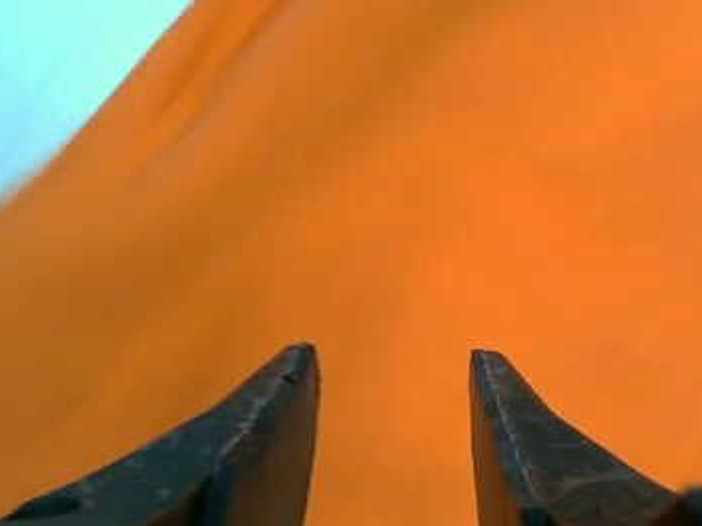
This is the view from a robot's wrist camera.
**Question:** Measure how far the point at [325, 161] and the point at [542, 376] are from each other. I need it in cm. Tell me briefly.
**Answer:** Close to 11.2 cm.

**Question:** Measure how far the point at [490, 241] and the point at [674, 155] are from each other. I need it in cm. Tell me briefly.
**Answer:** Close to 7.9 cm.

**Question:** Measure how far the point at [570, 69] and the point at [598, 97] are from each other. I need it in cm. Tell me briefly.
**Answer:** Close to 1.5 cm.

